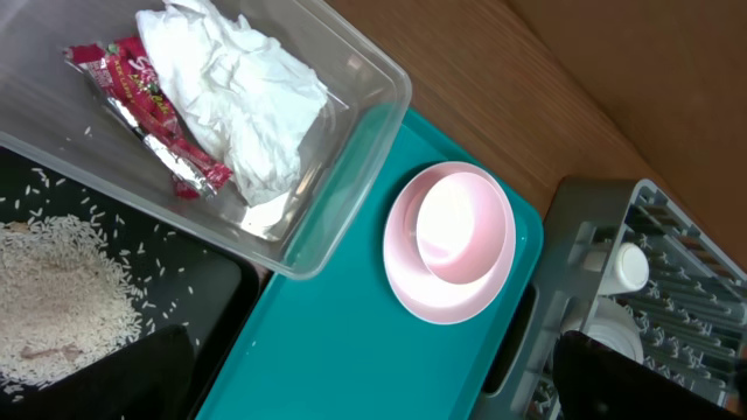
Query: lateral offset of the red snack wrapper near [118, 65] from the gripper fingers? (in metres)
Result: Left: 0.19 m.
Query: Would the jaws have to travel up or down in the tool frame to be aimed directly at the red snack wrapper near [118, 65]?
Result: Up.
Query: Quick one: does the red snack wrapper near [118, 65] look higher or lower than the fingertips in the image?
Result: Higher.
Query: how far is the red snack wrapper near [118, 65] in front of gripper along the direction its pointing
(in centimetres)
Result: 22 cm.
